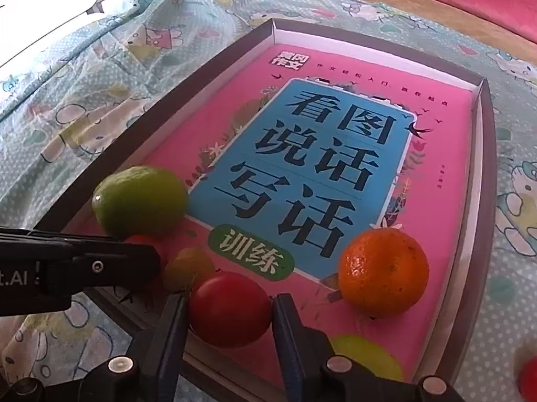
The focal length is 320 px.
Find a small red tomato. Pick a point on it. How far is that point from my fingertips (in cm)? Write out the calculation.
Where the fingertips would meet: at (234, 309), depth ≈ 12.9 cm
Small red tomato: at (230, 313), depth ≈ 11.0 cm
Ahead = object depth - fingertip depth = 11.0 - 12.9 = -1.9 cm
Right of the fingertips ≈ -0.1 cm
Down from the fingertips ≈ -0.4 cm
Straight-line distance = sqrt(ahead^2 + right^2 + down^2) = sqrt((-1.9)^2 + (-0.1)^2 + (-0.4)^2) = 1.9 cm
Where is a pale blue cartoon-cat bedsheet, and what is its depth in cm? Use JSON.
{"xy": [8, 164], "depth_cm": 25.6}
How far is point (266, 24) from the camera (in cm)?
28.5
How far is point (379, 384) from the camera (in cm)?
6.6
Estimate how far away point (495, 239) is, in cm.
15.5
